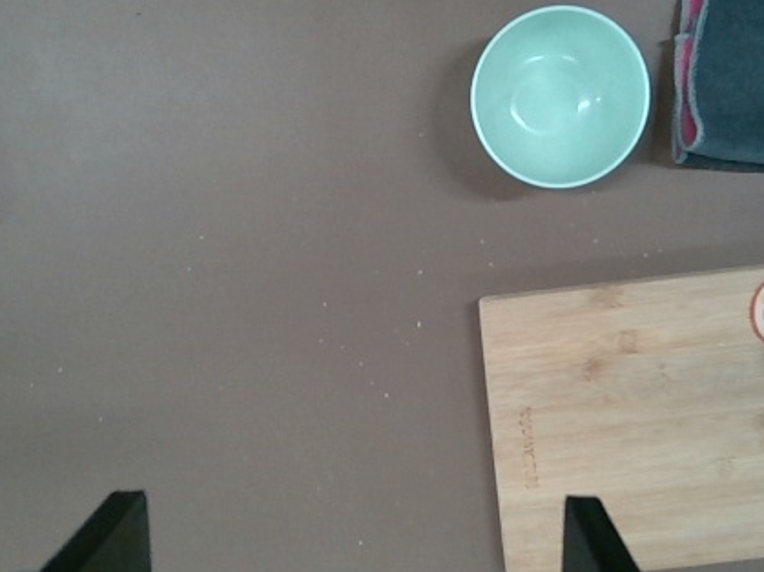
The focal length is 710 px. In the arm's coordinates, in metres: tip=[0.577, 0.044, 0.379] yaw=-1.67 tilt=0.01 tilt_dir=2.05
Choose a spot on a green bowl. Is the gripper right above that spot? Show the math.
Green bowl: pixel (560, 93)
Going straight down, the gripper lands at: (396, 273)
Error right in the image ~ 0.120 m
Error up in the image ~ 0.131 m
Image right, in the arm's axes = (cos(yaw), sin(yaw)) = (cos(-1.67), sin(-1.67)) = (-0.099, -0.995)
Image up, in the arm's axes = (-sin(yaw), cos(yaw)) = (0.995, -0.099)
Move = error right * image right + error up * image up = 0.120 * (-0.099, -0.995) + 0.131 * (0.995, -0.099) = (0.118, -0.132) m
Goal = tip + move = (0.577, 0.044) + (0.118, -0.132) = (0.695, -0.088) m
Distance to move = sqrt(0.118**2 + (-0.132)**2) = 0.177 m
Lined up (within 0.02 m)? 0.177 >= 0.02, so no
